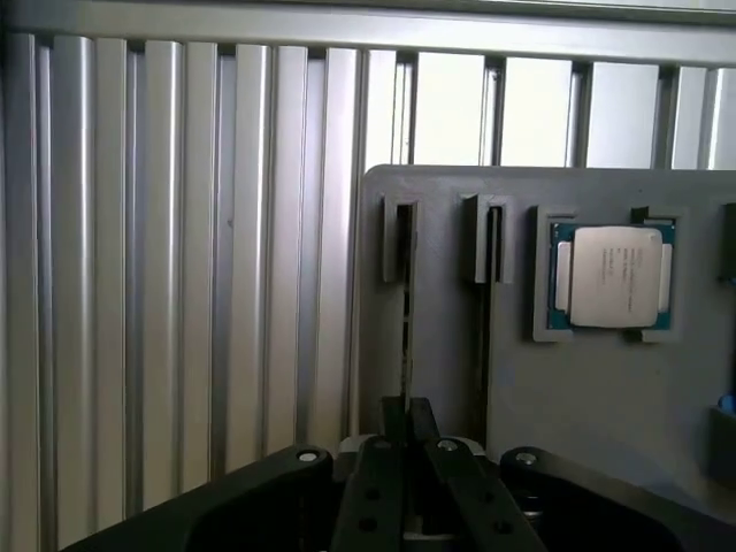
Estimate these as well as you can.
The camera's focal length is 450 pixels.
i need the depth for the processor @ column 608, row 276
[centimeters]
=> 18.7
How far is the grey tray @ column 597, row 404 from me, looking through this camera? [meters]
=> 0.205
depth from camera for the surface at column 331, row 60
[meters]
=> 0.201
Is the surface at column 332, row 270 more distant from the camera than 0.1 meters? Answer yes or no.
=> yes
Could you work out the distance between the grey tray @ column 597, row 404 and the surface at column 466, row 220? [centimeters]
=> 10.4
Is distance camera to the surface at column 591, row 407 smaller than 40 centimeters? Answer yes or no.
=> yes
